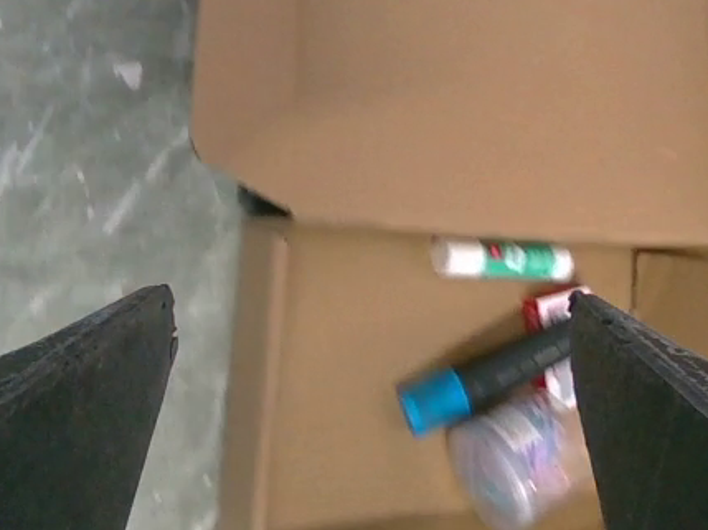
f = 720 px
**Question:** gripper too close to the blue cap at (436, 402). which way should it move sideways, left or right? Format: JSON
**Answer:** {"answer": "left"}

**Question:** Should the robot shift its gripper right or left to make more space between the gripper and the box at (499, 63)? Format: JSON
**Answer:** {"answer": "left"}

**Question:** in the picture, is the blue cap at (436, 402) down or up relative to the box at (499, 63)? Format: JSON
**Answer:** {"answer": "down"}

